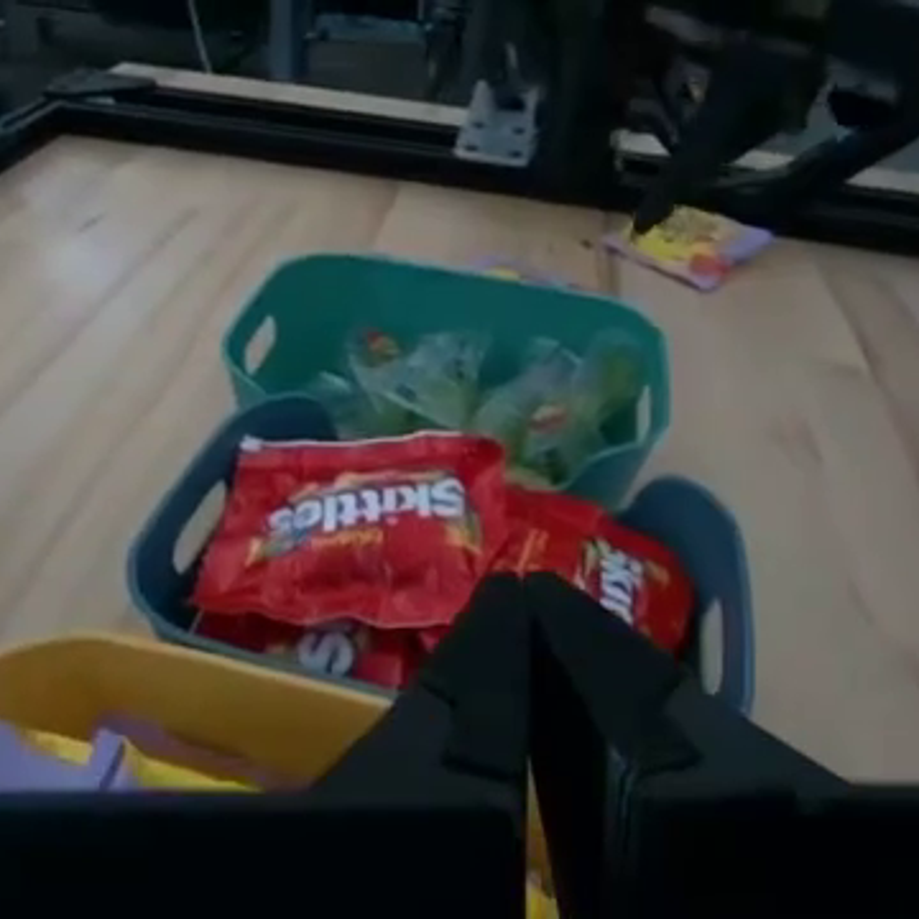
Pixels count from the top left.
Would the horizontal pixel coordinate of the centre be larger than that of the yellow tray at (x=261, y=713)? Yes.
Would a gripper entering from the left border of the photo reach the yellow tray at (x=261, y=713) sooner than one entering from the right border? Yes.
